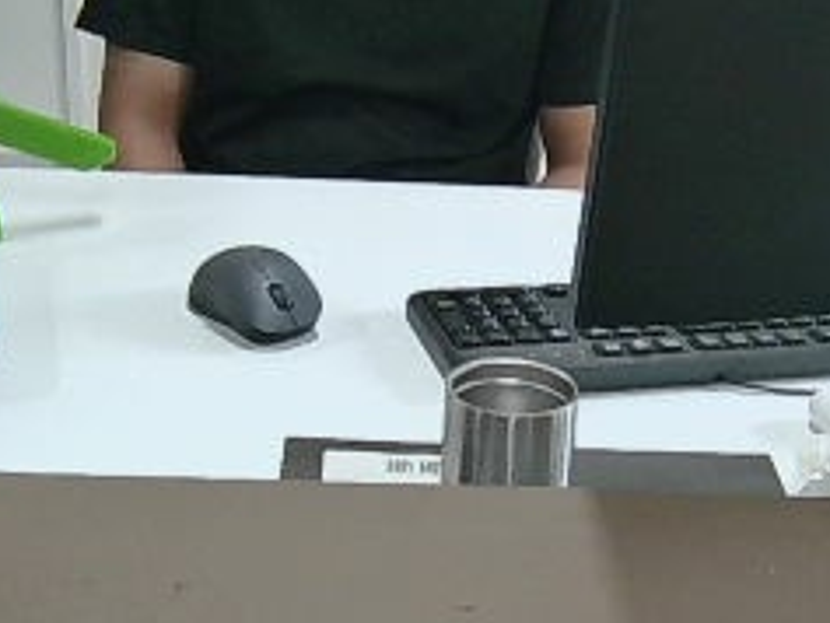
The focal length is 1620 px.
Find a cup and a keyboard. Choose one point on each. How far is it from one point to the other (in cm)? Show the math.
Cup: at (509, 407), depth ≈ 67.7 cm
Keyboard: at (460, 327), depth ≈ 100.3 cm
Offset across the image ≈ 5.3 cm
Depth offset = 100.3 − 67.7 = 32.6 cm
Distance = √(offset across the image² + depth offset²) = √(5.3² + 32.6²) = 33.0 cm
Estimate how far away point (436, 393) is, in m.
0.953
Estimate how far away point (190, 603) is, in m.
0.554
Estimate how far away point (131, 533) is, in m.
0.592
